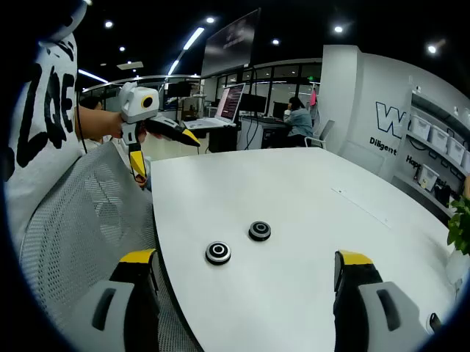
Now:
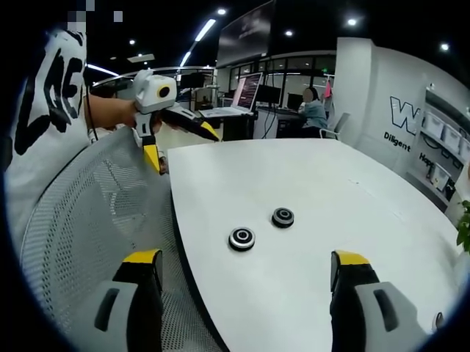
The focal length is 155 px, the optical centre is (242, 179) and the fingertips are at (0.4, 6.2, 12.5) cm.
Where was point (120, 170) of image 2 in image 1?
[108, 181]
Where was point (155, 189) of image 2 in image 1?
[139, 200]
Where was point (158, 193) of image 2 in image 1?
[142, 205]
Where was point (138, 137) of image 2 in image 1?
[125, 145]
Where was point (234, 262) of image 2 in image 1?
[212, 275]
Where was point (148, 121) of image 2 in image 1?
[134, 130]
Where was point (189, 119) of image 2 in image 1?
[171, 127]
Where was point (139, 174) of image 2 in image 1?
[125, 185]
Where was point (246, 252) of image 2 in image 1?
[223, 265]
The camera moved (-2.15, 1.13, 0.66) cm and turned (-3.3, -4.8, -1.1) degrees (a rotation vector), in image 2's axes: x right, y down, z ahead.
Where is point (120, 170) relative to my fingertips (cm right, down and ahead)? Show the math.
Same point in image 1: (108, 181)
Lens distortion: too large to triangulate
Depth ≈ 21.4 cm
Right of the camera ≈ -21.7 cm
Down from the camera ≈ -1.6 cm
From the fingertips = (right, down, depth) − fingertips = (-21.7, -1.6, 21.4) − (0.4, 6.2, 12.5) = (-22.1, -7.8, 8.9) cm
Between the fingers? no
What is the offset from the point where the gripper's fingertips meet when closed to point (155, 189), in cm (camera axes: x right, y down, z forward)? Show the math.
Same point in image 1: (139, 200)
Lens distortion: too large to triangulate
Depth ≈ 30.5 cm
Right of the camera ≈ -19.3 cm
Down from the camera ≈ 2.3 cm
From the fingertips = (right, down, depth) − fingertips = (-19.3, 2.3, 30.5) − (0.4, 6.2, 12.5) = (-19.7, -3.9, 18.0) cm
Between the fingers? no
